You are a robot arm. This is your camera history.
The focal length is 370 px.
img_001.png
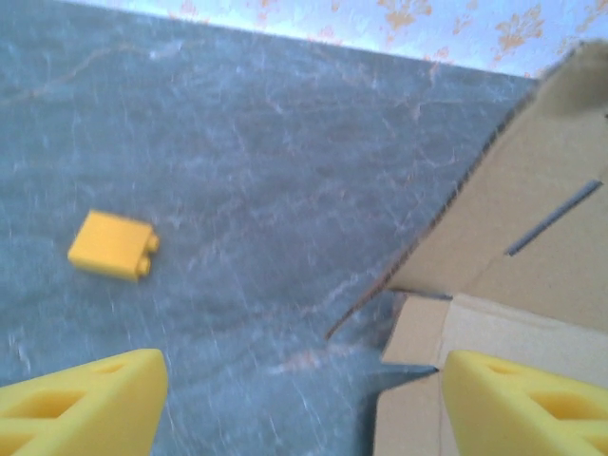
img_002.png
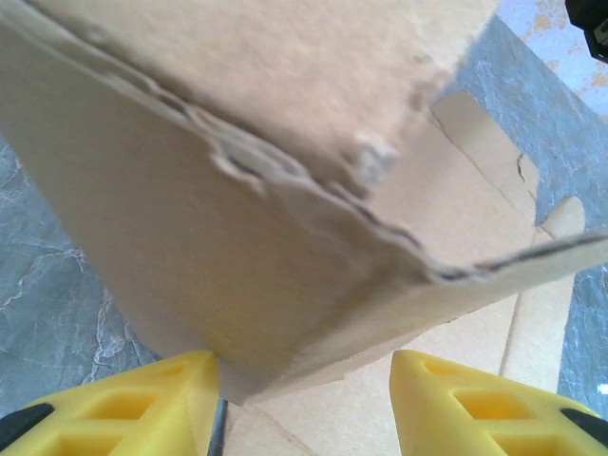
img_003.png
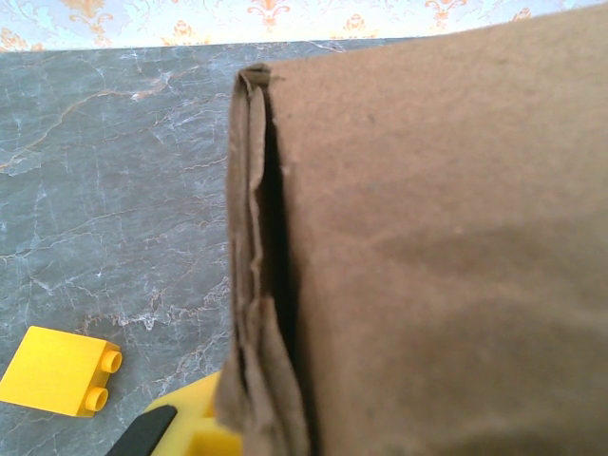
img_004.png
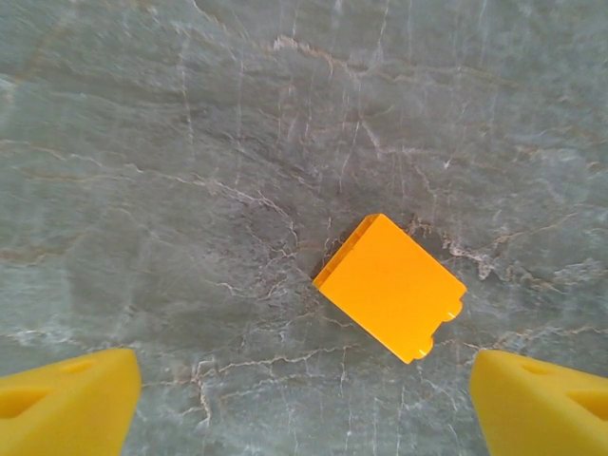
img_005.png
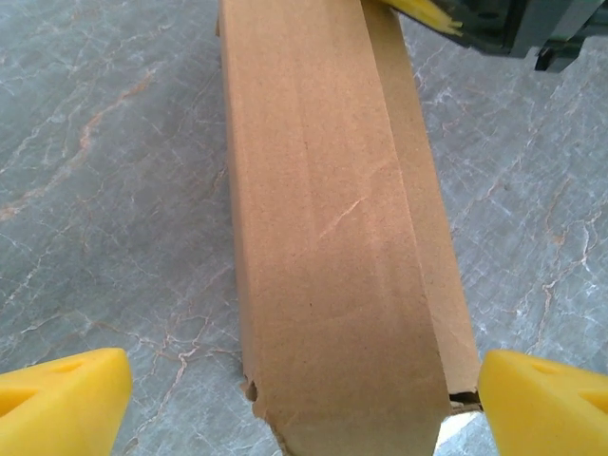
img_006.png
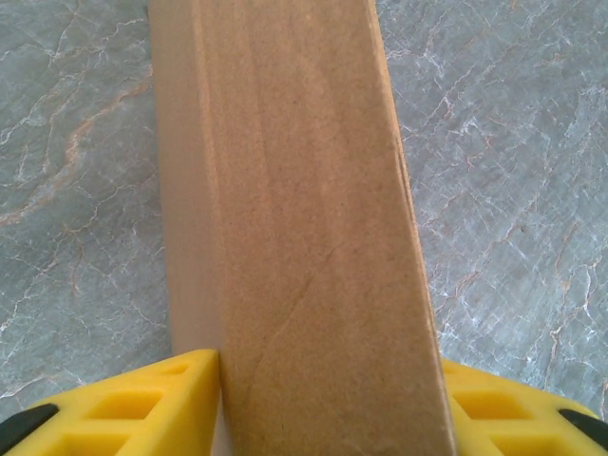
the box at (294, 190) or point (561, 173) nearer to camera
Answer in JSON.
{"answer": "box at (294, 190)"}

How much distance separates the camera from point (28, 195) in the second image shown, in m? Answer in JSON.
{"answer_m": 0.176}

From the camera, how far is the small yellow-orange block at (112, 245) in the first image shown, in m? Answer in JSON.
{"answer_m": 0.218}

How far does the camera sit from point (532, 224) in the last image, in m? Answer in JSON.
{"answer_m": 0.330}

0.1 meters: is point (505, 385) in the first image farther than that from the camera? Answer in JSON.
{"answer": false}

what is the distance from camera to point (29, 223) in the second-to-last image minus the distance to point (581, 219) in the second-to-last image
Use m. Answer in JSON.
{"answer_m": -0.070}

